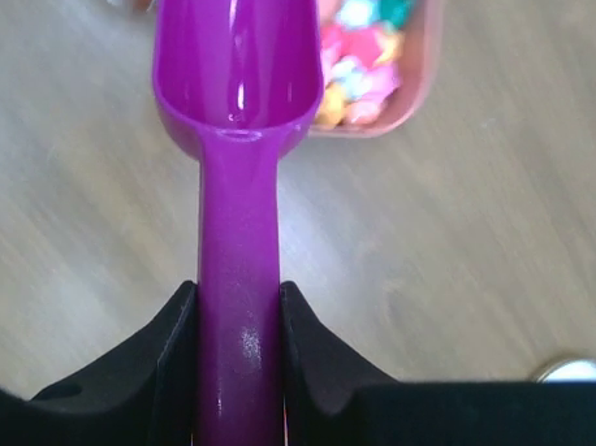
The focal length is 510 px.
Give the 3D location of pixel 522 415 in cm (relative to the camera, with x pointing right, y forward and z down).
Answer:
(1.5, 3.4, 1.3)

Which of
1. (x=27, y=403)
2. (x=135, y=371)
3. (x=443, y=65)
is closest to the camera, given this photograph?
(x=27, y=403)

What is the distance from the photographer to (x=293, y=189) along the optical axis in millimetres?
318

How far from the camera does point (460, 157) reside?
35.1cm

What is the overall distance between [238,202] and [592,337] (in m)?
0.381

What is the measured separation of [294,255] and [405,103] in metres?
0.113

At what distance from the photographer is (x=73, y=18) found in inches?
10.44

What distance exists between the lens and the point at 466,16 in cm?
33.5

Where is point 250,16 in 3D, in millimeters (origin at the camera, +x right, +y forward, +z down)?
(-16, 171, -70)

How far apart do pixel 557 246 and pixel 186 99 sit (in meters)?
0.323

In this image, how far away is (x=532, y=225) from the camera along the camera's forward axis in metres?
0.378

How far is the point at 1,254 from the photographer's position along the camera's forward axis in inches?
10.73

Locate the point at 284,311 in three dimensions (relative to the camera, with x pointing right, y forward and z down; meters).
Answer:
(-0.003, 0.119, 0.021)

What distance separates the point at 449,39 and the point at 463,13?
0.019 metres

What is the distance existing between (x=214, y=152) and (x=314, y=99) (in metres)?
0.041

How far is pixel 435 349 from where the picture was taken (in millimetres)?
370

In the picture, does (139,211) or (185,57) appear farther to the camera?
(139,211)

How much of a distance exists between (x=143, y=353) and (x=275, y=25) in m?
0.123

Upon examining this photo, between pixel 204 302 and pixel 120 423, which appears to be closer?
pixel 120 423

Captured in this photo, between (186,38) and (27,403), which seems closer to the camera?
(27,403)

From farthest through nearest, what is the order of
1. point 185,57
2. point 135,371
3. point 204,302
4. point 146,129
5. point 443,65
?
point 443,65 → point 146,129 → point 185,57 → point 204,302 → point 135,371

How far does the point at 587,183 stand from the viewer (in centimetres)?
38.7

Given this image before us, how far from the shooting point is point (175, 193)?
29.6cm
